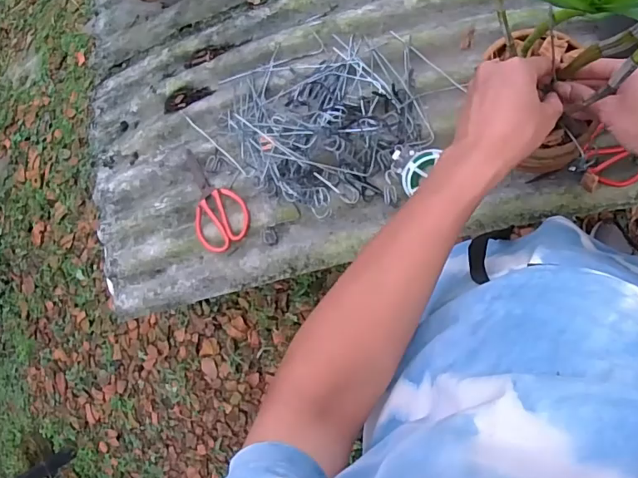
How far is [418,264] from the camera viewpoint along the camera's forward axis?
0.379 m

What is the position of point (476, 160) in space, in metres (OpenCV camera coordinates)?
(0.120, -0.064, 0.386)

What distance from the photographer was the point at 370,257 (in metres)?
0.379

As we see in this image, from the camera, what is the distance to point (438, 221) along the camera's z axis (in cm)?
37.9

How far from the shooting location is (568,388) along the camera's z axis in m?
0.249

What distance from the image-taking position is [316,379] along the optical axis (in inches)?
13.72

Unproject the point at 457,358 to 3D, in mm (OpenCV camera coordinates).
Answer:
(96, 83, 341)

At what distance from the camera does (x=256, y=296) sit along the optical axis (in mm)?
1477

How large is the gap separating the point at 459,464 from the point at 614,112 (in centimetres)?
34.4

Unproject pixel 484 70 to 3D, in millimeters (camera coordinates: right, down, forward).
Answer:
(131, -148, 406)

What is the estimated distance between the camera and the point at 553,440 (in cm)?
23.0

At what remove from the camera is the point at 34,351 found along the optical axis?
1.755 m

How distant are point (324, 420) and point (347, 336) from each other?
2.45 inches

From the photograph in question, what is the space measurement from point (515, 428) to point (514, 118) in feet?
0.833

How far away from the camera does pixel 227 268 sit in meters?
0.876
